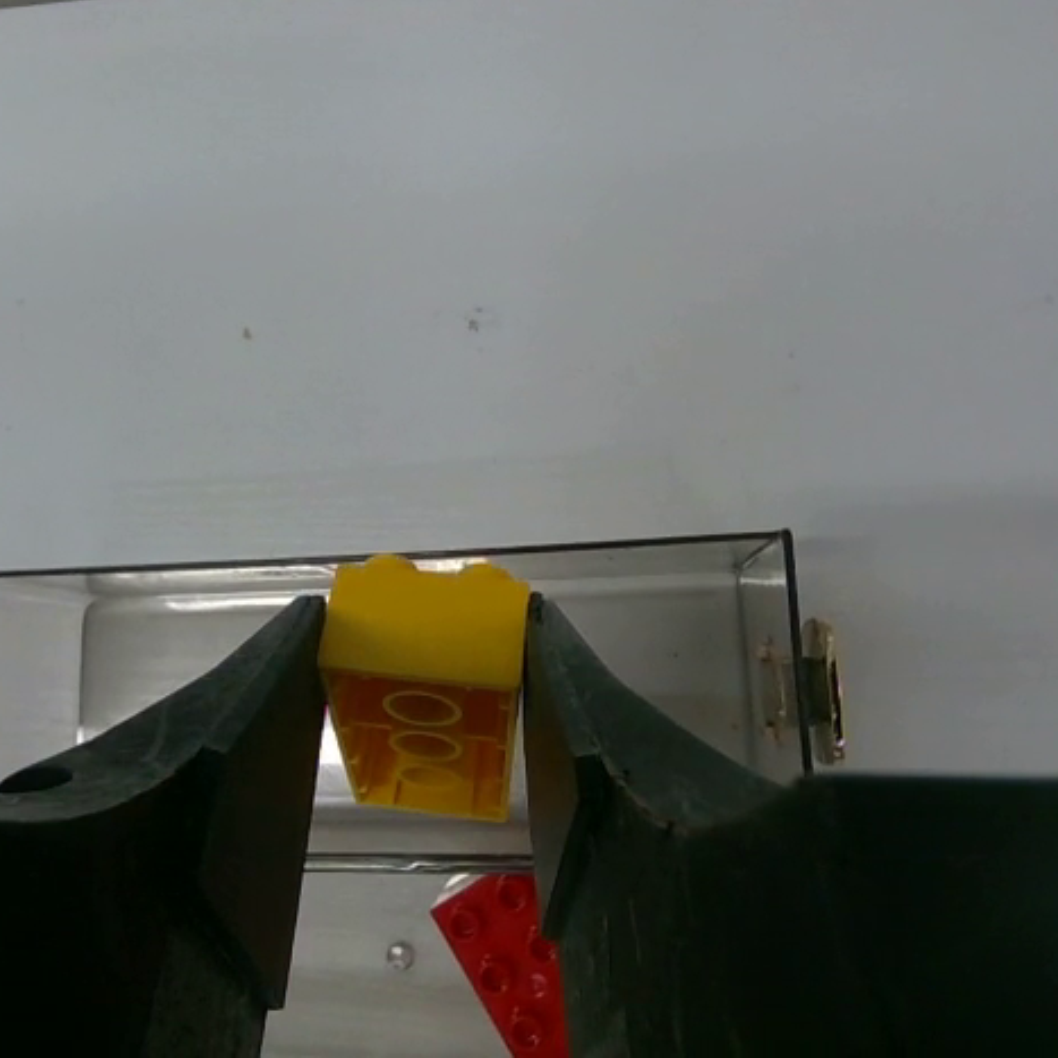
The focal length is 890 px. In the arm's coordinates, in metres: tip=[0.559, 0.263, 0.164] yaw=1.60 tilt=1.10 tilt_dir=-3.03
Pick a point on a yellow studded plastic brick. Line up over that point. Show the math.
Yellow studded plastic brick: at (420, 644)
Spot straight below the gripper: (422, 622)
Gap right in the picture ≈ 0.003 m
Gap up in the picture ≈ -0.004 m
Picture right, in the arm's axes = (cos(yaw), sin(yaw)) = (cos(1.60), sin(1.60)) = (-0.029, 1.000)
Picture up, in the arm's axes = (-sin(yaw), cos(yaw)) = (-1.000, -0.029)
Move = gap right × picture right + gap up × picture up = 0.003 × (-0.029, 1.000) + (-0.004) × (-1.000, -0.029) = (0.004, 0.003) m
Goal = tip + move = (0.559, 0.263) + (0.004, 0.003) = (0.563, 0.266) m
Length of the move = √(0.004² + 0.003²) = 0.005 m
Already lined up (within 0.02 m)? 0.005 < 0.02, so yes
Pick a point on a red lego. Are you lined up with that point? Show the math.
Red lego: at (485, 916)
Spot straight below the gripper: (422, 622)
Gap right in the picture ≈ -0.007 m (measured parallel to the ground, though from here the point appears right of the landing spot)
Gap up in the picture ≈ -0.072 m
Picture right, in the arm's axes = (cos(yaw), sin(yaw)) = (cos(1.60), sin(1.60)) = (-0.029, 1.000)
Picture up, in the arm's axes = (-sin(yaw), cos(yaw)) = (-1.000, -0.029)
Move = gap right × picture right + gap up × picture up = -0.007 × (-0.029, 1.000) + (-0.072) × (-1.000, -0.029) = (0.072, -0.005) m
Goal = tip + move = (0.559, 0.263) + (0.072, -0.005) = (0.631, 0.258) m
Length of the move = √(0.072² + (-0.005)²) = 0.072 m
Lined up (within 0.02 m)? 0.072 ≥ 0.02, so no
